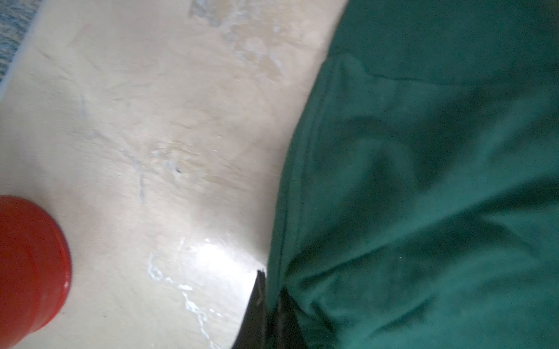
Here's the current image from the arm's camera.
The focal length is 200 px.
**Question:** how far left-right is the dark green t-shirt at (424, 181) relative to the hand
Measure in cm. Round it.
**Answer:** right: 8

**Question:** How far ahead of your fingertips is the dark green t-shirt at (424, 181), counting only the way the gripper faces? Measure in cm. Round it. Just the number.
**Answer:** 3

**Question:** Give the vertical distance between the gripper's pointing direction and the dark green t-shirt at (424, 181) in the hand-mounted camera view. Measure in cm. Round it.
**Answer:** up: 4

